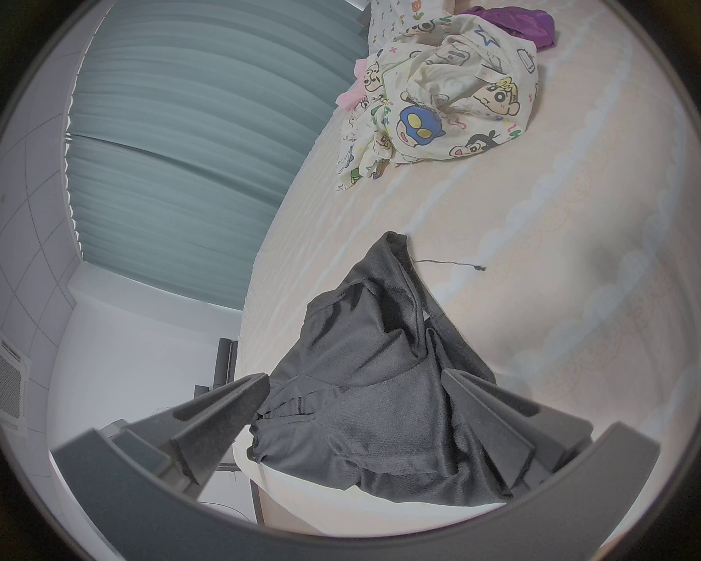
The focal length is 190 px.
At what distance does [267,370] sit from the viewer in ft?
1.472

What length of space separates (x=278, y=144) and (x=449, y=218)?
4.954 feet

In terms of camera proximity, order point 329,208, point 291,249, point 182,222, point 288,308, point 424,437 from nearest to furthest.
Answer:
point 424,437 → point 329,208 → point 288,308 → point 291,249 → point 182,222

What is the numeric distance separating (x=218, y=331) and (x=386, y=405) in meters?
2.682

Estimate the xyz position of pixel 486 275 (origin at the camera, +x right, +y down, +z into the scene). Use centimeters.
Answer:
(9.4, -0.4, 11.3)

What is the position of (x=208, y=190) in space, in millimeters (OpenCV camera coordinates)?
(-1171, -743, 1245)

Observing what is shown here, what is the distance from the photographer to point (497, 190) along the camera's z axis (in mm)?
116

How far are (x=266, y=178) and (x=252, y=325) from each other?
116.5 centimetres

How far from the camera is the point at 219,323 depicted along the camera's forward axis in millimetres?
2170

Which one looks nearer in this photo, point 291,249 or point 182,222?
point 291,249

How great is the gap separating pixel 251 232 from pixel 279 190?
502 millimetres

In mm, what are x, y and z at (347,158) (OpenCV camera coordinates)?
(-5, -218, 302)

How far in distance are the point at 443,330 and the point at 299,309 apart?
296 mm

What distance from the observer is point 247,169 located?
4.022 ft

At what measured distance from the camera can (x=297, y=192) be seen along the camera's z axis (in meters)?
0.810

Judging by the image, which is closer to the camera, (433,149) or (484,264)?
(484,264)

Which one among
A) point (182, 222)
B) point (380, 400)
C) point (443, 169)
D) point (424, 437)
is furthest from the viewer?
point (182, 222)

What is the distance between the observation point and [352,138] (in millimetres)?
291

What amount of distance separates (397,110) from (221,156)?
159.7 cm

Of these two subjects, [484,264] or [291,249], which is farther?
[291,249]

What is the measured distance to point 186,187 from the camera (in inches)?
45.76

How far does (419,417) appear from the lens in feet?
0.348

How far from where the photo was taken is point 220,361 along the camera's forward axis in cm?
191.5
